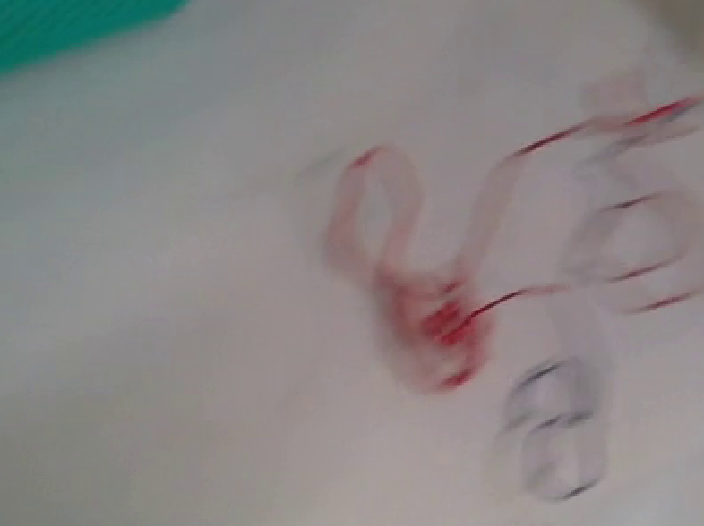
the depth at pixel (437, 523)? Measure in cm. 25.4 cm from the camera.
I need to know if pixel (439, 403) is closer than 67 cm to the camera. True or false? true
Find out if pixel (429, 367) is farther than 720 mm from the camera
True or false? false
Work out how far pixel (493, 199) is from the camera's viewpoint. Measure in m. Looks like 0.367 m.
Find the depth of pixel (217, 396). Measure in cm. 24.9 cm from the camera.
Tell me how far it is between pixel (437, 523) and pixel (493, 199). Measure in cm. About 17.7 cm.
